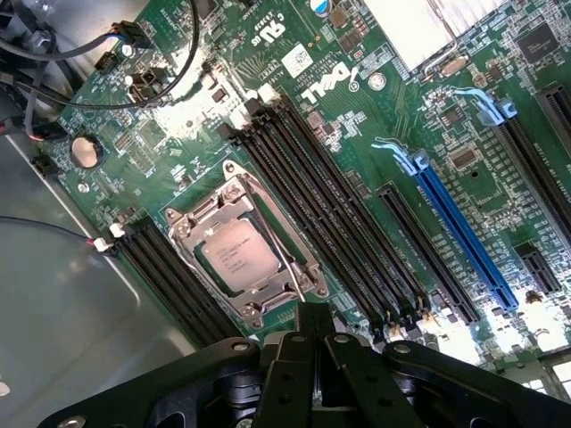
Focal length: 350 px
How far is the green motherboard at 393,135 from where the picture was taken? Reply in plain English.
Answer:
Seen from the camera, the green motherboard at 393,135 lies at a depth of 0.179 m.
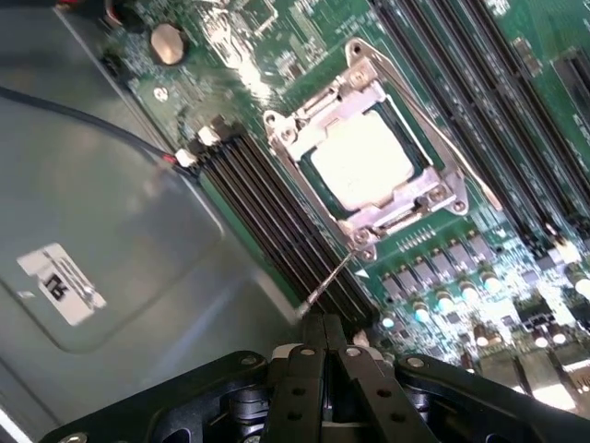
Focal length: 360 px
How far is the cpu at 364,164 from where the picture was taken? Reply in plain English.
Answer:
Seen from the camera, the cpu at 364,164 lies at a depth of 0.187 m.
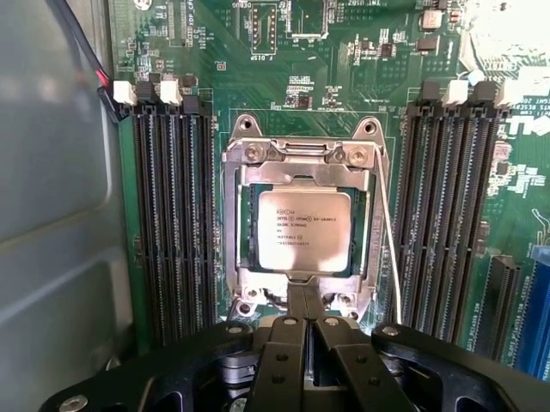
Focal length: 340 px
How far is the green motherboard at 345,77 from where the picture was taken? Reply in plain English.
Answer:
Seen from the camera, the green motherboard at 345,77 lies at a depth of 0.149 m.
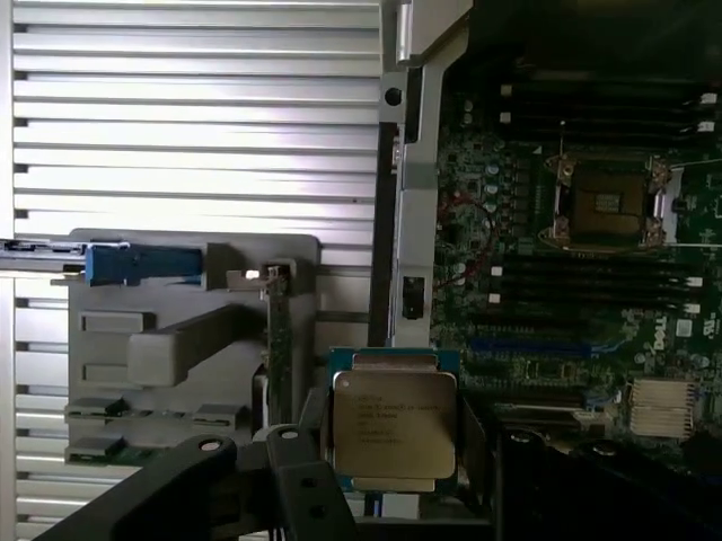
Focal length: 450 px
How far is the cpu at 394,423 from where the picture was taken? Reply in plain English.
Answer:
Seen from the camera, the cpu at 394,423 lies at a depth of 0.140 m.
